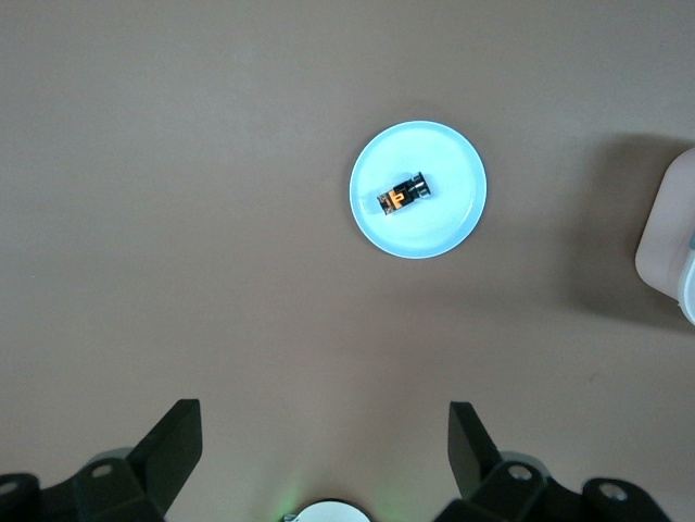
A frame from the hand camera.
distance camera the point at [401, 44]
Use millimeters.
About 555mm.

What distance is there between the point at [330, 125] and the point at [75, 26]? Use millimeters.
About 376mm.

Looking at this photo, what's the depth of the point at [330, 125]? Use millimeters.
583mm.

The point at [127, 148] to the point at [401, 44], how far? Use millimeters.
It comes to 413mm.

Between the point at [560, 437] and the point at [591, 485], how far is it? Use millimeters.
669mm

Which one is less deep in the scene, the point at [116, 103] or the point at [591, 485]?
The point at [591, 485], I think.

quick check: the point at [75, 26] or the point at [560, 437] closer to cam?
The closer one is the point at [75, 26].

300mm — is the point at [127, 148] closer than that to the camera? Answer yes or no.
no

